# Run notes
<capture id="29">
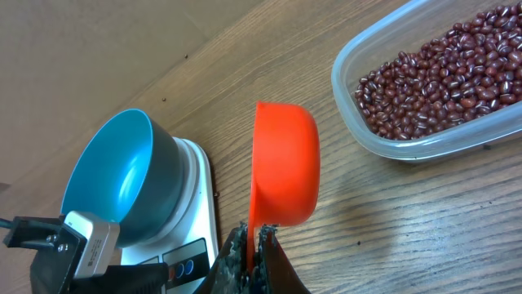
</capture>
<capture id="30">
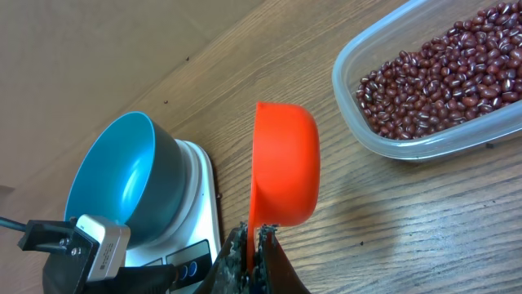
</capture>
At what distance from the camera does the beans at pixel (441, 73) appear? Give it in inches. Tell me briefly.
The beans at pixel (441, 73) sits about 7.7 inches away.
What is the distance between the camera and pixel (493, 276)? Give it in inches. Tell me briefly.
Around 6.8 inches.
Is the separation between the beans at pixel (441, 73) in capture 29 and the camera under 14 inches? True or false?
True
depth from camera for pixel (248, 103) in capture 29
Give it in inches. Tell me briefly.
Maybe 14.5 inches.
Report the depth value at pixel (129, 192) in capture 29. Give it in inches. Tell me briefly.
About 14.4 inches.
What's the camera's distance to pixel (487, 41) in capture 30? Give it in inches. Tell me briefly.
Approximately 7.6 inches.
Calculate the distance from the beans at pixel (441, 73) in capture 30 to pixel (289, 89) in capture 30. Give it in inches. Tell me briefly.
roughly 6.8 inches
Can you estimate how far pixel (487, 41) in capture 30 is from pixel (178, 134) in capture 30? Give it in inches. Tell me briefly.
About 15.4 inches apart.
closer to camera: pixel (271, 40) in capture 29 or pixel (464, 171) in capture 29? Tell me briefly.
Pixel (464, 171) in capture 29, it seems.
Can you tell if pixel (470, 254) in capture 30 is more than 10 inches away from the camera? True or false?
False
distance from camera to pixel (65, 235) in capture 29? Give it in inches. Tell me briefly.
Looks like 7.6 inches.
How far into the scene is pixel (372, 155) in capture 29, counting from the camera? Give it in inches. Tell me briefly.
Looks like 9.7 inches.
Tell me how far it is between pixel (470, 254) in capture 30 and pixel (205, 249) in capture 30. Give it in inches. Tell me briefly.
Straight line: 9.1 inches.
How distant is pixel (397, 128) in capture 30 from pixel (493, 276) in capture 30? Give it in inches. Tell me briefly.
My estimate is 4.4 inches.
